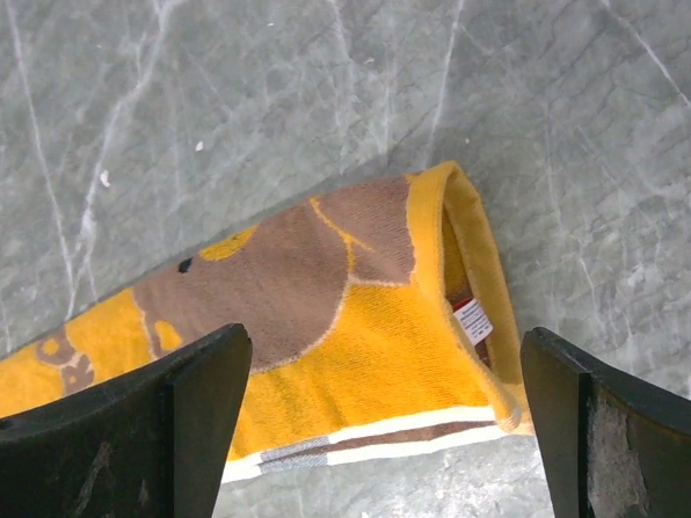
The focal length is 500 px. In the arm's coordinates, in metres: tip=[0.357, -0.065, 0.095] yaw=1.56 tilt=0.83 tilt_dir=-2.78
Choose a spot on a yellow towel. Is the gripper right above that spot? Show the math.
Yellow towel: pixel (359, 283)
Going straight down, the gripper lands at: (445, 307)
Offset right in the image ≈ -0.045 m
Offset up in the image ≈ 0.006 m
Image right, in the arm's axes = (cos(yaw), sin(yaw)) = (cos(1.56), sin(1.56)) = (0.011, 1.000)
Image up, in the arm's axes = (-sin(yaw), cos(yaw)) = (-1.000, 0.011)
Move = offset right * image right + offset up * image up = -0.045 * (0.011, 1.000) + 0.006 * (-1.000, 0.011) = (-0.006, -0.045) m
New position = tip + move = (0.357, -0.065) + (-0.006, -0.045) = (0.351, -0.110) m
Distance to move = sqrt((-0.006)^2 + (-0.045)^2) = 0.045 m
Lined up (within 0.02 m)? 0.045 >= 0.02, so no
